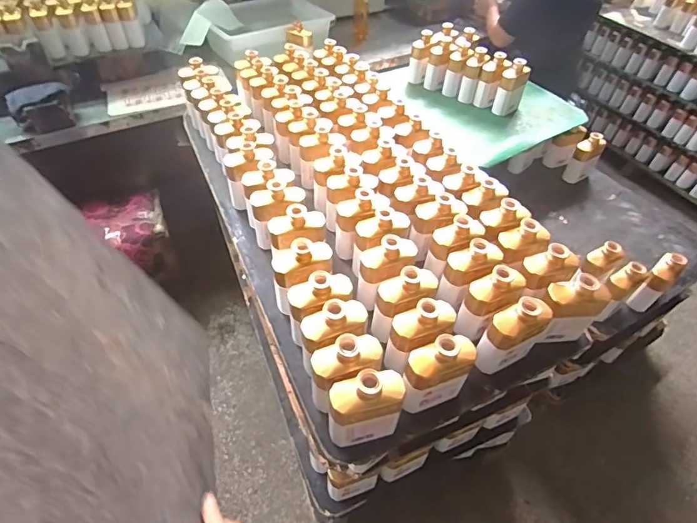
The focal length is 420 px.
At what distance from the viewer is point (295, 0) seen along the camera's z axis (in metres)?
2.006

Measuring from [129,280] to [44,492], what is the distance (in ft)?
1.241

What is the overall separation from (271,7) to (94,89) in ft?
3.012

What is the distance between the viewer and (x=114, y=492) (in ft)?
1.368

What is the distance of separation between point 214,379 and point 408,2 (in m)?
2.109

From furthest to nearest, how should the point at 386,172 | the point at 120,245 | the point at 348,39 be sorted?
the point at 348,39 → the point at 120,245 → the point at 386,172

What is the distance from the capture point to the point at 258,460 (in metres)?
1.339

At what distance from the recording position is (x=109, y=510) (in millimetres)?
399

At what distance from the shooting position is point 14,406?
0.366m

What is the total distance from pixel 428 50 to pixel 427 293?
1.156 m

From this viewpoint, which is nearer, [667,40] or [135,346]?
[135,346]

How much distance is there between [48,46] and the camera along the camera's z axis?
146.4 cm

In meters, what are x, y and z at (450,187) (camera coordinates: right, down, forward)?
(0.244, -0.177, 1.006)

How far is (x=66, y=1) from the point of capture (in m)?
1.440

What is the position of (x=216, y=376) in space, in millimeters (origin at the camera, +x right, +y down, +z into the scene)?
(-486, 422, 1539)

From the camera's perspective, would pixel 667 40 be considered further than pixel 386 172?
Yes

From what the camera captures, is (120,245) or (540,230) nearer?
(540,230)

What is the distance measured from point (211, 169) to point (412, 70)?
0.920 meters

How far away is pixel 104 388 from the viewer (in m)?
0.487

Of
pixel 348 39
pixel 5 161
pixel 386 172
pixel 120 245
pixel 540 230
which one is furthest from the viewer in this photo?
pixel 348 39

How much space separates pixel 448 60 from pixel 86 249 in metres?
1.378

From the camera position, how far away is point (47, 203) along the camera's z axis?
0.582 meters

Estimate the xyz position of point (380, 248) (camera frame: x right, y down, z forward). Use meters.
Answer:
(0.063, -0.025, 0.823)
